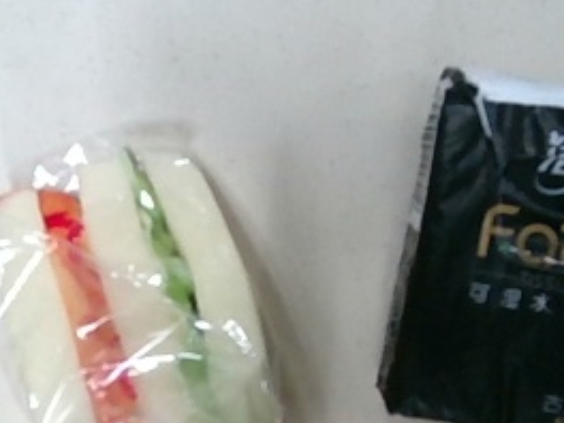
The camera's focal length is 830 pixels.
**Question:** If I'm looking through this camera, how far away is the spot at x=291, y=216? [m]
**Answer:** ~0.191 metres

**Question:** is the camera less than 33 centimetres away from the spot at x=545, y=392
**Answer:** yes

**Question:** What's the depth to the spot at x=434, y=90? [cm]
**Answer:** ~18.9 centimetres

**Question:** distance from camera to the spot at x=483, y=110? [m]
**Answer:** ~0.161 metres

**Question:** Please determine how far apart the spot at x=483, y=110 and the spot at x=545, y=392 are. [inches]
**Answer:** ~2.3 inches

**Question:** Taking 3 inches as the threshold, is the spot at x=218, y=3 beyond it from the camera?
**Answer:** yes

